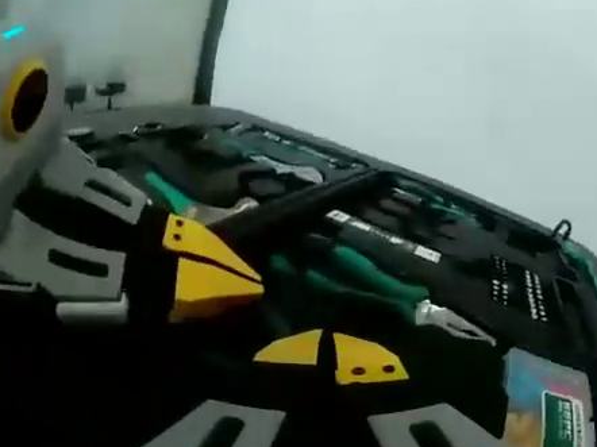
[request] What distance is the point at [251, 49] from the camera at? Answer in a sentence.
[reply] The distance between the lens and the point at [251, 49] is 29.8 inches.
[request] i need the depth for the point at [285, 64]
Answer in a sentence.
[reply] The point at [285, 64] lies at roughly 27.5 inches from the camera.
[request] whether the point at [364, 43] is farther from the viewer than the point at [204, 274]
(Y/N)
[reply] Y.
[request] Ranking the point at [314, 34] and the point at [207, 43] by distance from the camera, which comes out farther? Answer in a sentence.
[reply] From the camera's viewpoint, the farther of the point at [314, 34] and the point at [207, 43] is the point at [207, 43].
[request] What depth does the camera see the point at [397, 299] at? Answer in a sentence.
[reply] The picture puts the point at [397, 299] at a depth of 6.3 inches.
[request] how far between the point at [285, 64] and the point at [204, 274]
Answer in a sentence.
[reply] The actual distance between the point at [285, 64] and the point at [204, 274] is close to 29.1 inches.
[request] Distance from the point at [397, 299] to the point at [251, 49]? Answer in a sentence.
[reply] The point at [251, 49] and the point at [397, 299] are 33.8 inches apart.
